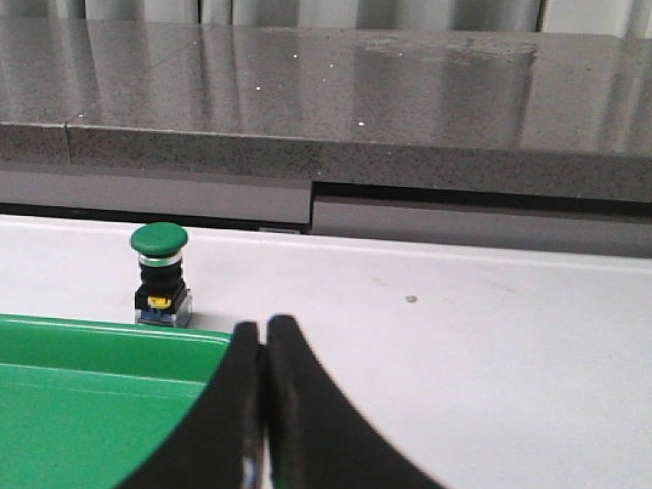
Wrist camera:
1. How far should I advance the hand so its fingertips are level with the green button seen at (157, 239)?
26.0 cm.
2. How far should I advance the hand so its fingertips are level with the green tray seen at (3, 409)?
19.1 cm.
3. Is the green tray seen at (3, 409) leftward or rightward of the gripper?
Left.
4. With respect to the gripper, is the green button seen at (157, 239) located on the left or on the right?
Left.
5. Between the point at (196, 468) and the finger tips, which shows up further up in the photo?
The finger tips.
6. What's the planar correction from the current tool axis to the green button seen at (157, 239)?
7.2 cm to the left; 9.1 cm down.
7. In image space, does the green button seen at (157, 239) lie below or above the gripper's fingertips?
Above.
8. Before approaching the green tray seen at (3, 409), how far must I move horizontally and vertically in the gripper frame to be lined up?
15.6 cm to the left; 16.9 cm down.
